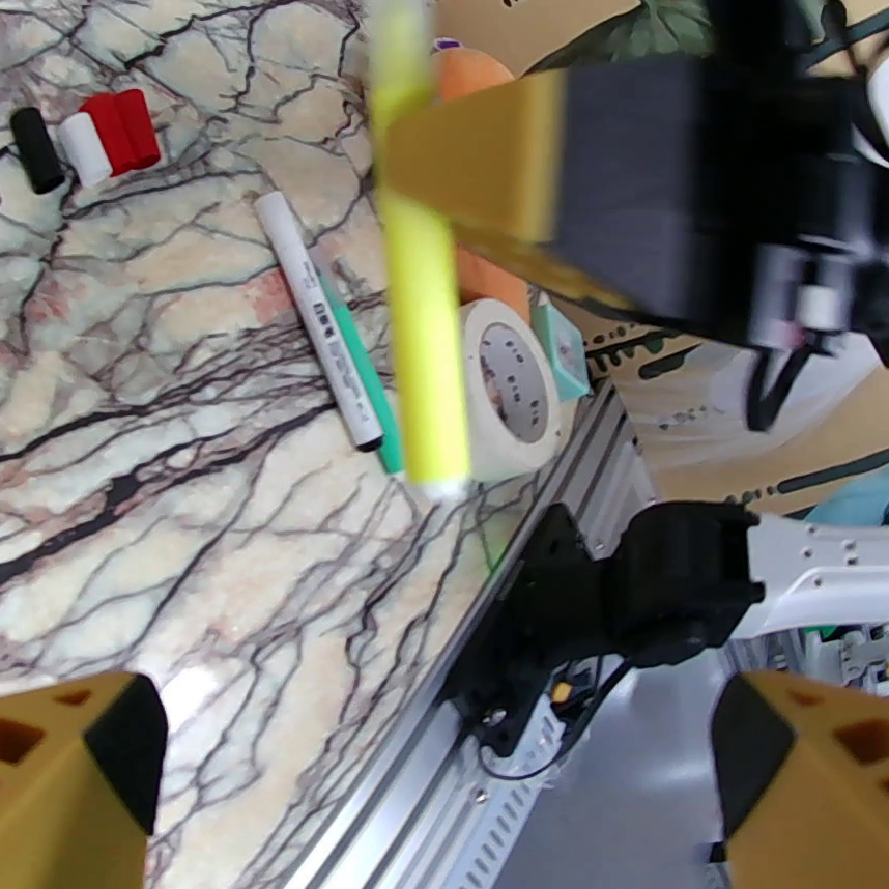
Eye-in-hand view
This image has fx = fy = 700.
Q1. left or right: which way must the white marker located at (275, 211) be moved to line up with the gripper?
A1. right

Q2. Pick the white marker located at (275, 211) as your reference: is the yellow marker located at (417, 233) to the left or to the right in the frame?
A2. right

Q3. If the gripper moves 4cm straight forward, do its fingertips overshoot the position level with the yellow marker located at (417, 233)?
A3. nope

Q4. With respect to the camera, is the yellow marker located at (417, 233) moved farther or closer when it's brought to the white marker located at (275, 211)?
A4. farther

